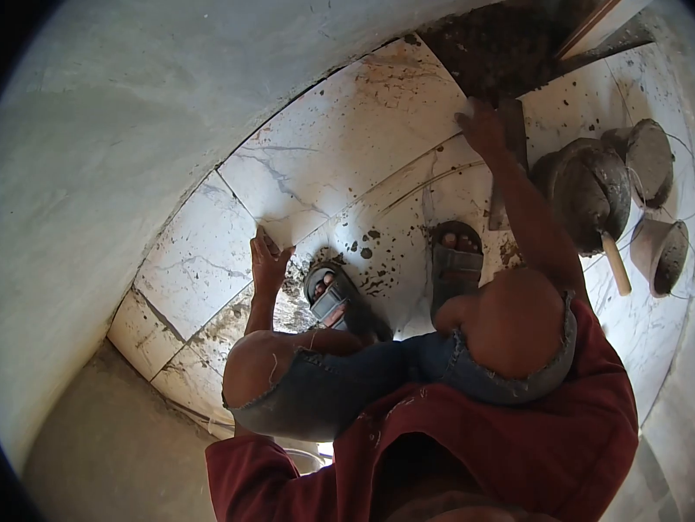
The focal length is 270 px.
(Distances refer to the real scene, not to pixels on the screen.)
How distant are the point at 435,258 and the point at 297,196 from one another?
1.020 ft

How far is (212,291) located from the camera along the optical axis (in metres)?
0.65

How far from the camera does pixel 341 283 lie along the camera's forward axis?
0.56 meters

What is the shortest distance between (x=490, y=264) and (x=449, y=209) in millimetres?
171

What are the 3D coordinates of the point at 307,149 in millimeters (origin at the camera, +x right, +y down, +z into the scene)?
(-82, -217, 490)

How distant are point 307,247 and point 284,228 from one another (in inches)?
2.54

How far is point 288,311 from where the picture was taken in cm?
65.0

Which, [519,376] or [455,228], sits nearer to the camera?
[519,376]

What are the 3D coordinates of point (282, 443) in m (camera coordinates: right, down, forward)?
(-0.230, 0.593, 0.712)

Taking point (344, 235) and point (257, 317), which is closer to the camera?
point (257, 317)

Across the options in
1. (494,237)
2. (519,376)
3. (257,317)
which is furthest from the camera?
(494,237)

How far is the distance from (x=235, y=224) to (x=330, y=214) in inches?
8.80

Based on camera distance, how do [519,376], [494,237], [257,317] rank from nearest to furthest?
[519,376], [257,317], [494,237]

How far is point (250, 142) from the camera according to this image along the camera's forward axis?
49.2cm

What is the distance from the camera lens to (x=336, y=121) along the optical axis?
46.3 cm

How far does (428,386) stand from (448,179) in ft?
1.28

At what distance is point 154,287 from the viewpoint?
66.4 centimetres

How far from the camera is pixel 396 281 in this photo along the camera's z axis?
0.59 metres

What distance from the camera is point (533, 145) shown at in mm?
435

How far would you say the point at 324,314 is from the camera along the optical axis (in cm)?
58.4

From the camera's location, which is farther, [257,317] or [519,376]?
[257,317]

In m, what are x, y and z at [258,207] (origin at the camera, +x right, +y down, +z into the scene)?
(-0.192, -0.115, 0.545)

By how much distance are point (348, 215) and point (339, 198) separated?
4.2 centimetres
